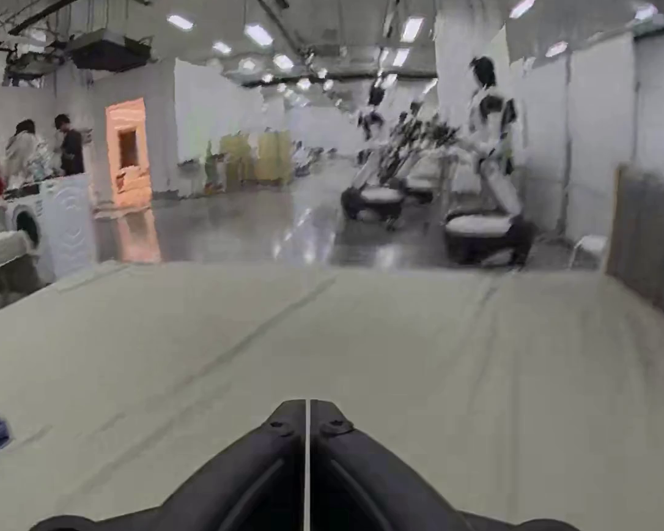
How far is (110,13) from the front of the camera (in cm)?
546.3

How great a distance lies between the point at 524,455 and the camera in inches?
15.12

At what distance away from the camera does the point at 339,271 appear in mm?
1104

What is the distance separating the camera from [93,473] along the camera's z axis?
33.4 centimetres

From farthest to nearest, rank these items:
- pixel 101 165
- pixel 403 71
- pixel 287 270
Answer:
1. pixel 403 71
2. pixel 101 165
3. pixel 287 270

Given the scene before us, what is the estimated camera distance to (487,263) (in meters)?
2.433

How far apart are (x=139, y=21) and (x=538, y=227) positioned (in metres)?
9.580

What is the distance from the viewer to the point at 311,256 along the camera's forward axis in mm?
2977

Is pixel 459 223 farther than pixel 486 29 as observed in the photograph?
No

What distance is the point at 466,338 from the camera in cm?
69.1

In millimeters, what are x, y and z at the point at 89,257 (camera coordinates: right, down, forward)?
(-2133, -59, 2571)

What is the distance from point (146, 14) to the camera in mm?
6333

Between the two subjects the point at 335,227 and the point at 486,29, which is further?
the point at 486,29

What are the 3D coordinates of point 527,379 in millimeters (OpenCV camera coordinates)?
(351, 203, 540)

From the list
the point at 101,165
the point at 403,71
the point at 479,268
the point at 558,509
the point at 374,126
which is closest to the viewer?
the point at 558,509

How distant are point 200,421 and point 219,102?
8.509 m

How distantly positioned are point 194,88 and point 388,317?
7688mm

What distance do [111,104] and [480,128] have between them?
7650mm

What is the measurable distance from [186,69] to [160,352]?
24.869 feet

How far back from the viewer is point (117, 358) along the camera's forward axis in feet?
1.998

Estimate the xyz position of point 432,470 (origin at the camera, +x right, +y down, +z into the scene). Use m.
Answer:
(0.131, 0.260, 0.383)

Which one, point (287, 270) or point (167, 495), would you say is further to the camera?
point (287, 270)

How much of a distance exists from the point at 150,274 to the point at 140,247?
280.5 cm
